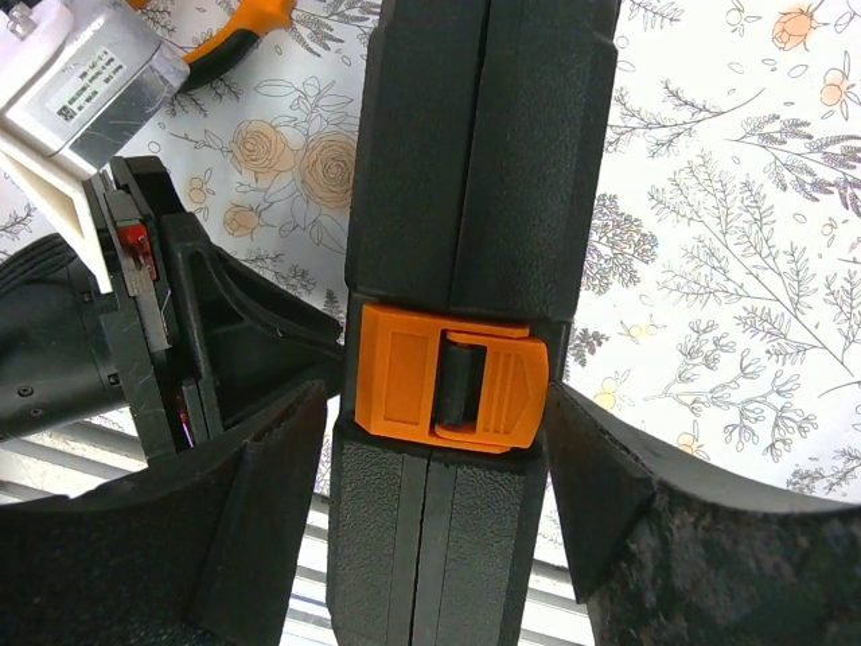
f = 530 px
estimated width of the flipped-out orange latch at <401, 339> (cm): 3.7
